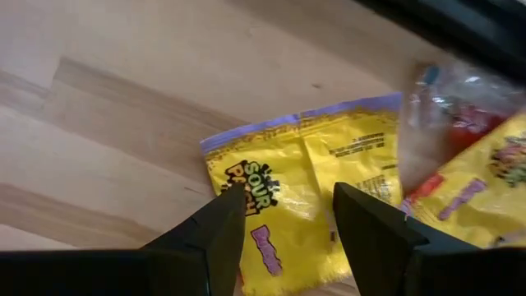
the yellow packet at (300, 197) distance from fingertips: 0.003 metres.
